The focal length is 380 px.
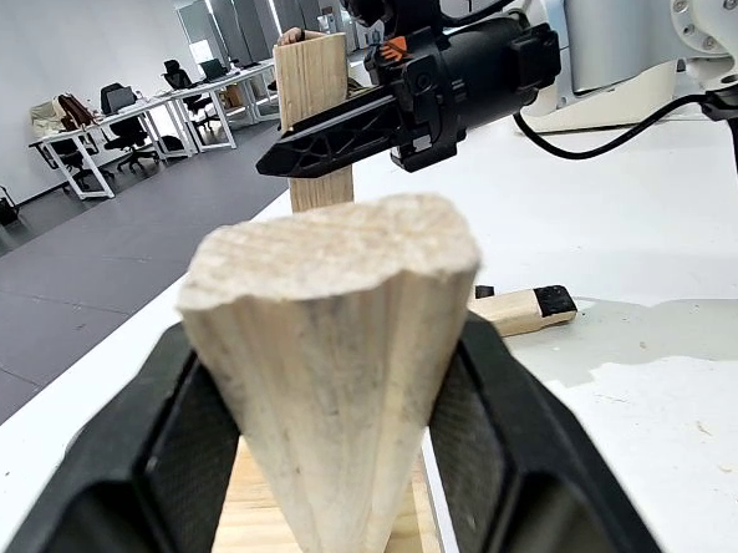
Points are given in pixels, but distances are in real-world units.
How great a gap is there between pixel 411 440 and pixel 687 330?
299 millimetres

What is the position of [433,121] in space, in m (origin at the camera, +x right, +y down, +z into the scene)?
(0.033, -0.080, 0.203)

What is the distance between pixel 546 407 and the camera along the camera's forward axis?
59 millimetres

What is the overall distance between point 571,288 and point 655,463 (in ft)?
0.553

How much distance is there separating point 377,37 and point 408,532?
0.792 feet

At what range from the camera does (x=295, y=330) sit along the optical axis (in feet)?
0.197

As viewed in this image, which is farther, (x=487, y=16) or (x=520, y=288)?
(x=520, y=288)

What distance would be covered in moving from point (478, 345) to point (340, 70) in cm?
19.0

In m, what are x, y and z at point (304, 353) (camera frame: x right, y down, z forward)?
(-0.011, 0.013, 0.062)

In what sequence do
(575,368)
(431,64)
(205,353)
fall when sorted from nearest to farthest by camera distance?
(205,353) → (431,64) → (575,368)

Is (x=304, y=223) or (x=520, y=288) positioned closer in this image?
(x=304, y=223)

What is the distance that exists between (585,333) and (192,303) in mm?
312

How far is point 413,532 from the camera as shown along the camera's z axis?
0.149 m

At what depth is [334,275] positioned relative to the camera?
0.194ft

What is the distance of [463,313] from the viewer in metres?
0.064

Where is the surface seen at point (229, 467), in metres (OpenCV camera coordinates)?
(-0.029, 0.040, 0.075)

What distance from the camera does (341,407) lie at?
71mm

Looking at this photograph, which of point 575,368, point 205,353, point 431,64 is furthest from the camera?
point 575,368

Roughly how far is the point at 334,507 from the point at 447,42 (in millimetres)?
218

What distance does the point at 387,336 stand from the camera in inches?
2.47

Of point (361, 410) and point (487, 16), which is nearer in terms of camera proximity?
point (361, 410)

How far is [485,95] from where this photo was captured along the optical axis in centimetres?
20.9

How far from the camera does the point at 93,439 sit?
5.4 centimetres
